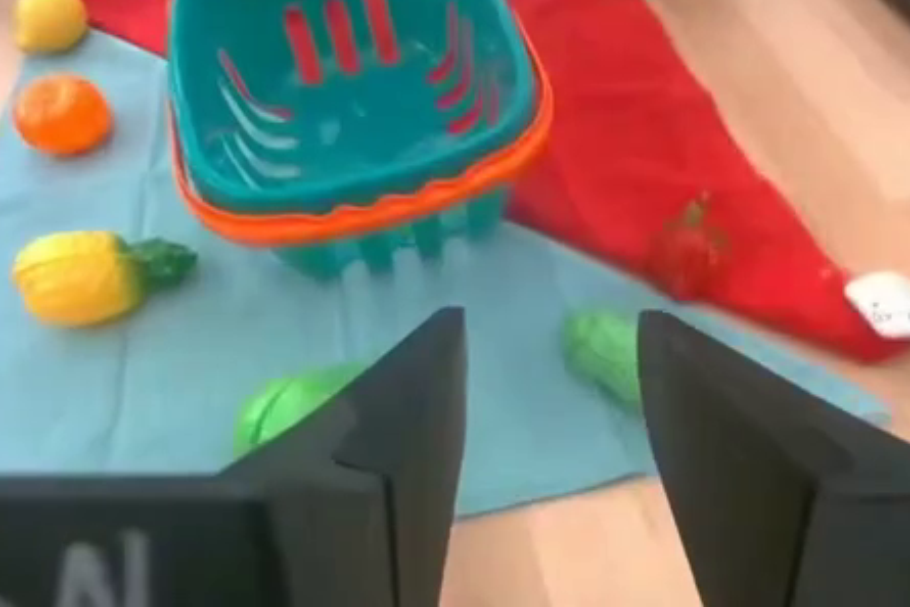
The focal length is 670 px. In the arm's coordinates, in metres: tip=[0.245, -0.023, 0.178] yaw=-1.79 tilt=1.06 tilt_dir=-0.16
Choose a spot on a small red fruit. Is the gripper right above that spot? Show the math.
Small red fruit: pixel (688, 248)
Going straight down, the gripper lands at: (571, 602)
Error right in the image ≈ 0.067 m
Error up in the image ≈ 0.148 m
Image right, in the arm's axes = (cos(yaw), sin(yaw)) = (cos(-1.79), sin(-1.79)) = (-0.217, -0.976)
Image up, in the arm's axes = (-sin(yaw), cos(yaw)) = (0.976, -0.217)
Move = error right × image right + error up × image up = 0.067 × (-0.217, -0.976) + 0.148 × (0.976, -0.217) = (0.130, -0.098) m
New position = tip + move = (0.245, -0.023) + (0.130, -0.098) = (0.375, -0.121) m
Length of the move = √(0.130² + (-0.098)²) = 0.163 m
Lined up (within 0.02 m)? 0.163 ≥ 0.02, so no
